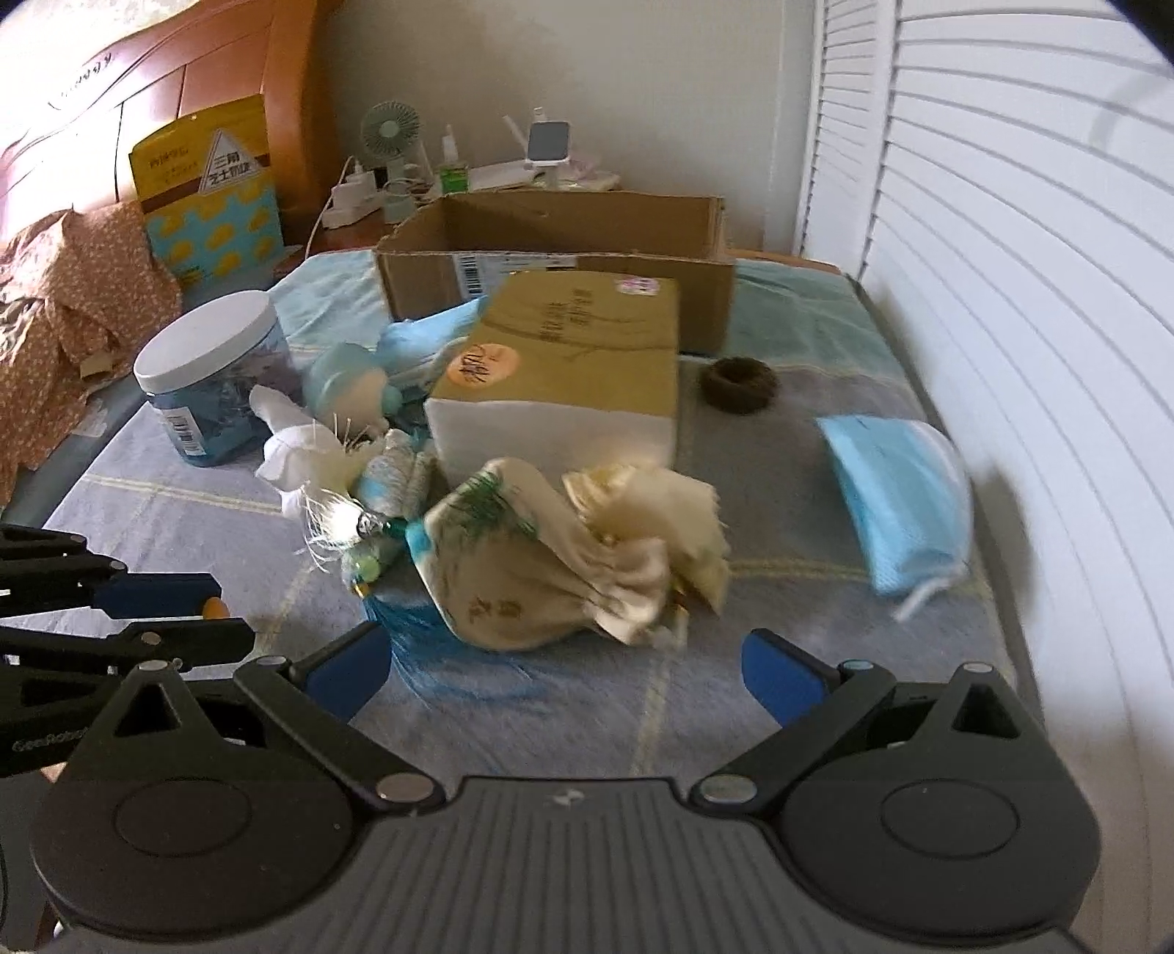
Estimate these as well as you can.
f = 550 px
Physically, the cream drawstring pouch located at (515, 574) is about 3.2 inches in length.
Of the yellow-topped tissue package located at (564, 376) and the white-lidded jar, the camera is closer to the yellow-topped tissue package.
